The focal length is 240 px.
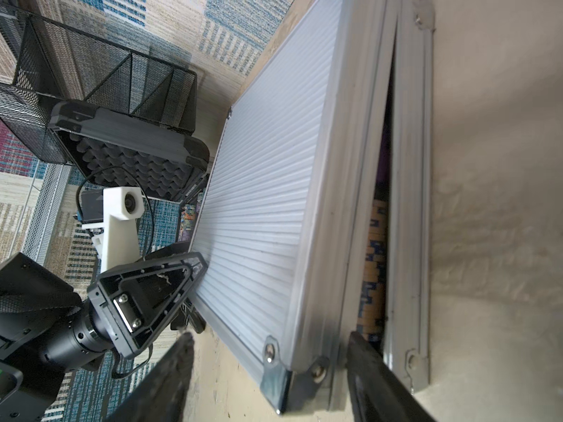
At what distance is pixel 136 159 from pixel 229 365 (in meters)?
0.37

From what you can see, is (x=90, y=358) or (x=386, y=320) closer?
(x=386, y=320)

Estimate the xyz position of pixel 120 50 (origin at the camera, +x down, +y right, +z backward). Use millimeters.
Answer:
(-287, -308, -434)

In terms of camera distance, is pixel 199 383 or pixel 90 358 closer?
pixel 90 358

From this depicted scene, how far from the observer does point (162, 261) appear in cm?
18.9

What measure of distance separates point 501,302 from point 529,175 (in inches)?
2.05

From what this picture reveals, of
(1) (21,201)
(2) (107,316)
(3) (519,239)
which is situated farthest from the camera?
(1) (21,201)

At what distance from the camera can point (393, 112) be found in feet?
0.45

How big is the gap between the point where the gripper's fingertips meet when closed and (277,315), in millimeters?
17

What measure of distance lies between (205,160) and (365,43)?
0.34m

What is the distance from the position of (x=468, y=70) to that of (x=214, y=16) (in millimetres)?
398

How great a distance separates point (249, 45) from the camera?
0.42 metres

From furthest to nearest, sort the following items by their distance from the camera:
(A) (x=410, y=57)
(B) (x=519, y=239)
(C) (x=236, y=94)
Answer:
(C) (x=236, y=94) > (A) (x=410, y=57) > (B) (x=519, y=239)

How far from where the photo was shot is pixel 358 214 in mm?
112

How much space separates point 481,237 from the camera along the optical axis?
0.386ft

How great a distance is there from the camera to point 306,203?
4.36 inches

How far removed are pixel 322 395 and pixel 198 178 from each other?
41.9cm

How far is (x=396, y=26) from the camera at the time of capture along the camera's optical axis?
0.13 metres

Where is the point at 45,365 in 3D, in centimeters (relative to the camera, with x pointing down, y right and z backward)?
(14.2, -23.4, -22.2)

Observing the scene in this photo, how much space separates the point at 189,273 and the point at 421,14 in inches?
9.02

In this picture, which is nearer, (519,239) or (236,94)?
(519,239)

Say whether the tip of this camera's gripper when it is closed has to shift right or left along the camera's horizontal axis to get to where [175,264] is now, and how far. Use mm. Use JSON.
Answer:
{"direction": "left", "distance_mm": 84}

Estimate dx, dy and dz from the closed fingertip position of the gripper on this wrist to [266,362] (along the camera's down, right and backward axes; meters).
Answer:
(0.011, -0.002, -0.008)

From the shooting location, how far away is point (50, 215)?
1.983 ft

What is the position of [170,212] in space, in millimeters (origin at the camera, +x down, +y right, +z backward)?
(4, -385, -798)

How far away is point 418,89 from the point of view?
0.14 m

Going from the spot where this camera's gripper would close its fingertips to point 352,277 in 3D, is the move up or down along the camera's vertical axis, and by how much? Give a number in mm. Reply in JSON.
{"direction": "up", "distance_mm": 23}
